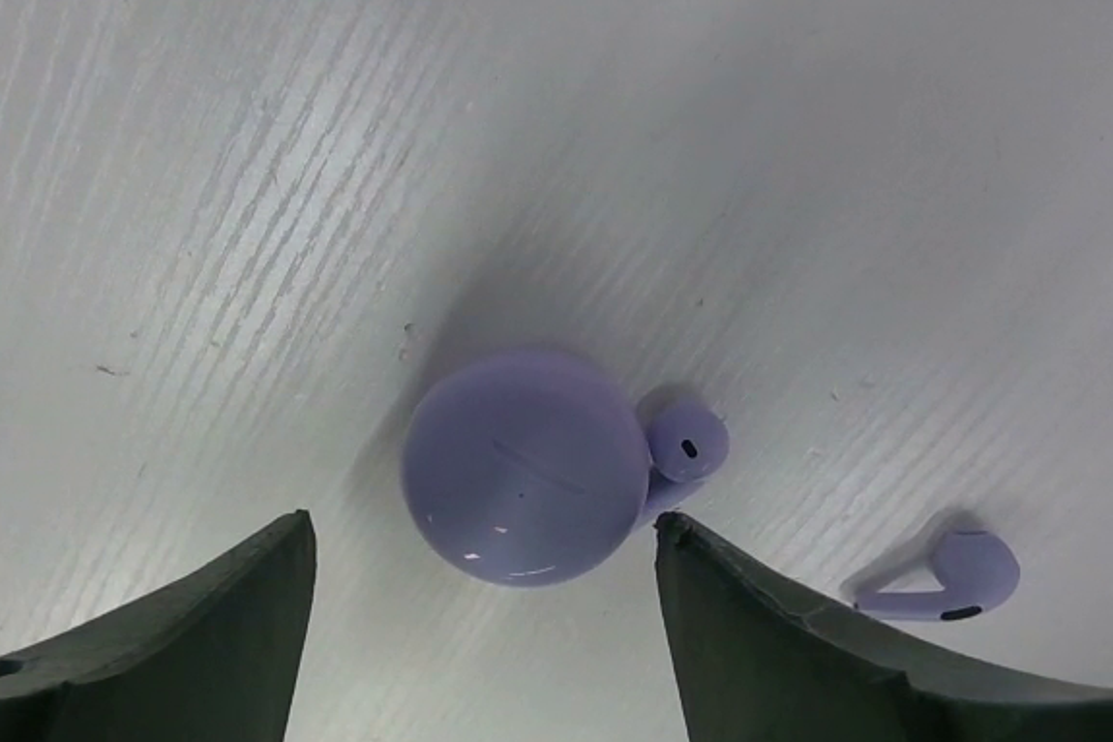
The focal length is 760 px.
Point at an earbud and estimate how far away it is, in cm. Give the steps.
Location: (972, 564)
Edges: (899, 619), (1005, 547)
Apparent size = √((1005 - 899)² + (619 - 547)²) = 128 px
Real size ≈ 2.6 cm
Depth = focal length · real size / apparent size = 760 · 2.6 / 128 = 15.4 cm
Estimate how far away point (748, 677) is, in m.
0.097
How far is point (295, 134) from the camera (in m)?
0.140
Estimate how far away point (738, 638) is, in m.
0.100
